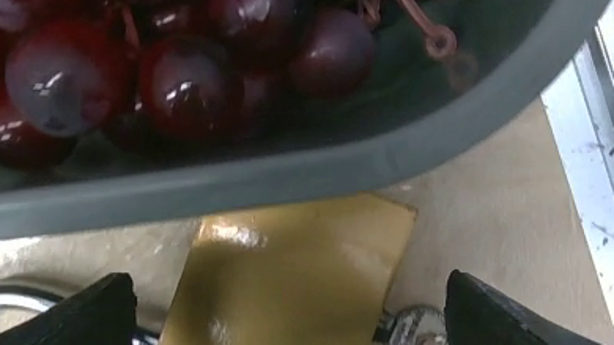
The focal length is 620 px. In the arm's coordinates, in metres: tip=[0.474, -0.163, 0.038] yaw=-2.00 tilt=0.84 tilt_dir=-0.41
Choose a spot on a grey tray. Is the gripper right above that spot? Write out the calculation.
Grey tray: pixel (251, 164)
Spot straight below the gripper: (289, 283)
Gap right in the image ~ -0.005 m
Gap up in the image ~ 0.027 m
Image right, in the arm's axes = (cos(yaw), sin(yaw)) = (cos(-2.00), sin(-2.00)) = (-0.416, -0.909)
Image up, in the arm's axes = (-sin(yaw), cos(yaw)) = (0.909, -0.416)
Move = gap right * image right + gap up * image up = -0.005 * (-0.416, -0.909) + 0.027 * (0.909, -0.416) = (0.027, -0.007) m
Target = tip + move = (0.474, -0.163) + (0.027, -0.007) = (0.501, -0.170) m
Length of the move = sqrt(0.027**2 + (-0.007)**2) = 0.028 m
Lined up (within 0.02 m)? 0.028 >= 0.02, so no
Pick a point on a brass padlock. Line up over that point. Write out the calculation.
Brass padlock: pixel (279, 314)
Spot straight below the gripper: (289, 283)
Gap right in the image ~ -0.003 m
Gap up in the image ~ -0.008 m
Image right, in the arm's axes = (cos(yaw), sin(yaw)) = (cos(-2.00), sin(-2.00)) = (-0.416, -0.909)
Image up, in the arm's axes = (-sin(yaw), cos(yaw)) = (0.909, -0.416)
Move = gap right * image right + gap up * image up = -0.003 * (-0.416, -0.909) + (-0.008) * (0.909, -0.416) = (-0.006, 0.006) m
Target = tip + move = (0.474, -0.163) + (-0.006, 0.006) = (0.468, -0.157) m
Length of the move = sqrt((-0.006)**2 + 0.006**2) = 0.008 m
Already lined up (within 0.02 m)? 0.008 < 0.02, so yes
